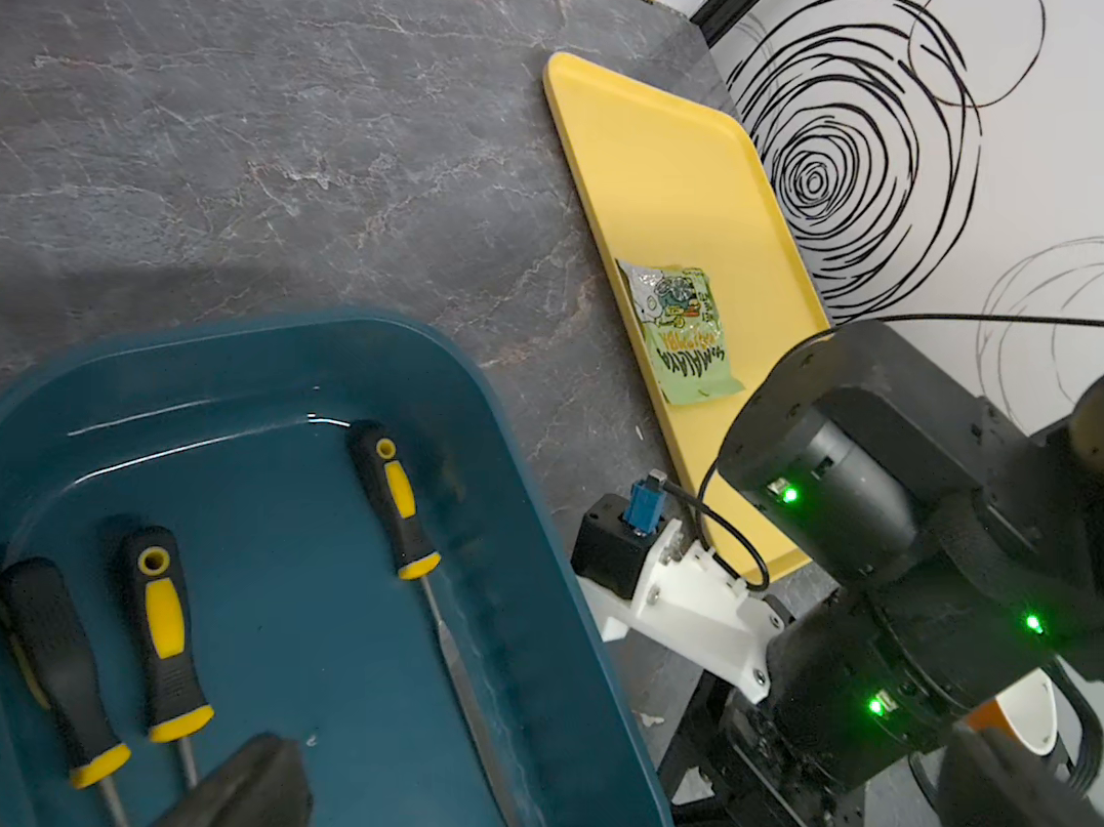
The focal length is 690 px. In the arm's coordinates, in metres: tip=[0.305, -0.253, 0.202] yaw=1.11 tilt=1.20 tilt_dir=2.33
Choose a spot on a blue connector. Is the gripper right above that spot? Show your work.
Blue connector: pixel (645, 498)
Where the gripper would land: (209, 822)
Gap right in the image ≈ 0.108 m
Gap up in the image ≈ 0.105 m
Image right, in the arm's axes = (cos(yaw), sin(yaw)) = (cos(1.11), sin(1.11)) = (0.445, 0.896)
Image up, in the arm's axes = (-sin(yaw), cos(yaw)) = (-0.896, 0.445)
Move = gap right · image right + gap up · image up = 0.108 · (0.445, 0.896) + 0.105 · (-0.896, 0.445) = (-0.046, 0.143) m
New position = tip + move = (0.305, -0.253) + (-0.046, 0.143) = (0.259, -0.110) m
Distance to move = √((-0.046)² + 0.143²) = 0.150 m
Lined up (within 0.02 m)? 0.150 ≥ 0.02, so no
